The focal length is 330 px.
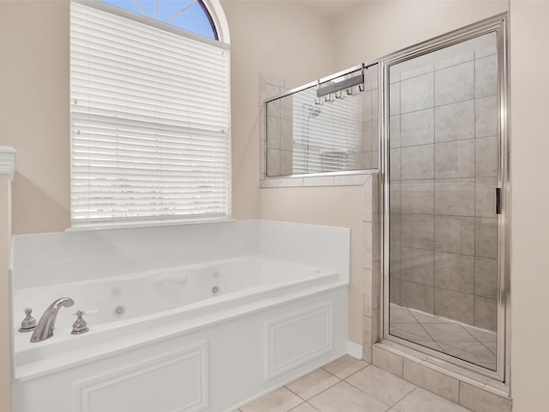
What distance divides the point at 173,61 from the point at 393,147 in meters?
1.83

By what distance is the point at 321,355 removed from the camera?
7.30 feet

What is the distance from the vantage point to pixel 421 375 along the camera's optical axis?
6.49 feet

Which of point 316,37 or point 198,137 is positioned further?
point 316,37

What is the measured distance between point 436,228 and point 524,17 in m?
1.26

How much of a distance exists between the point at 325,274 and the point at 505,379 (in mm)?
1130

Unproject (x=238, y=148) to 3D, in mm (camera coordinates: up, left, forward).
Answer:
(535, 331, 3020)

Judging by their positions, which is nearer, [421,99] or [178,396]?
[178,396]

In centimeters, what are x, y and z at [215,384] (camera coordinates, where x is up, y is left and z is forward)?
(-93, 31, 169)

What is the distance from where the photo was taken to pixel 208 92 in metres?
2.83

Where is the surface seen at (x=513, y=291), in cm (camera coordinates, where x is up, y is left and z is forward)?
(-36, -100, 137)

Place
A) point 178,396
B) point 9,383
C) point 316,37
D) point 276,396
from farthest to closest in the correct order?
1. point 316,37
2. point 276,396
3. point 178,396
4. point 9,383

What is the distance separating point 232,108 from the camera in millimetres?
2965

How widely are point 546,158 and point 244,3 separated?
278 cm

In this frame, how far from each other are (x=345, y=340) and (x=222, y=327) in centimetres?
111

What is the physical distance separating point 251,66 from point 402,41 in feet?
4.76

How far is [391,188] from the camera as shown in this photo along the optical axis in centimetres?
225

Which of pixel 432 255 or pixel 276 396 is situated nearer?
pixel 276 396

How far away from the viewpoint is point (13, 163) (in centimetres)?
110

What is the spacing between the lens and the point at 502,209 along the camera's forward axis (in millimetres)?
1756

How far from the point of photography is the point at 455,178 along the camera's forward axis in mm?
2047

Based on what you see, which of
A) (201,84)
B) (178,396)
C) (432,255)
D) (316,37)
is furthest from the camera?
(316,37)

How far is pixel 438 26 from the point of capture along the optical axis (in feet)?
9.35
